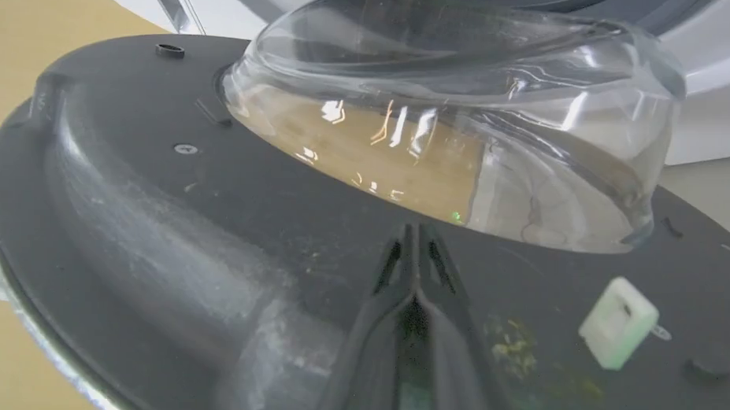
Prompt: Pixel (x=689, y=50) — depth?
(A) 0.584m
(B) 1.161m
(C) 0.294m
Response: (C)

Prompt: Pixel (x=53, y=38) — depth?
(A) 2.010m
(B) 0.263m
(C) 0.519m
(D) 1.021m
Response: (D)

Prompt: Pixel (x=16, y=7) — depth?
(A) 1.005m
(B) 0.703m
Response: (A)

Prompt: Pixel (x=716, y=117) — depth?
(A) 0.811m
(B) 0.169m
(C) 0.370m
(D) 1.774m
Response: (C)

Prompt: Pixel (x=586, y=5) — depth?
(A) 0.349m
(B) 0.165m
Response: (A)

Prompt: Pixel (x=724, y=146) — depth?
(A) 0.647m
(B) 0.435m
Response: (B)

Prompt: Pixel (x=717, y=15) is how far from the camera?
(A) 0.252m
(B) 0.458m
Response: (A)

